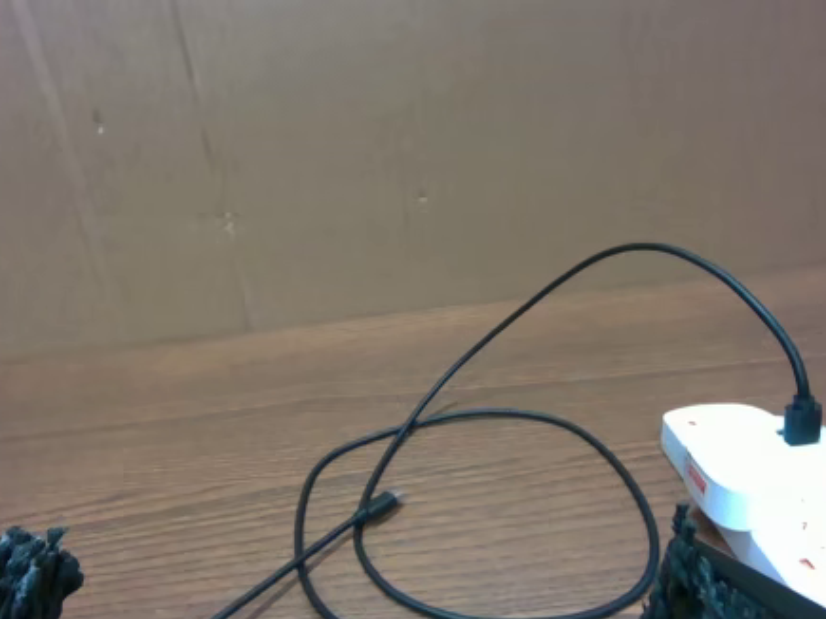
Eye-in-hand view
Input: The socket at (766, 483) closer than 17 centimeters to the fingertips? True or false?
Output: False
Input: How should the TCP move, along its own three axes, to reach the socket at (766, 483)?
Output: 17.7 centimeters to the right, 9.8 centimeters down and 14.8 centimeters forward
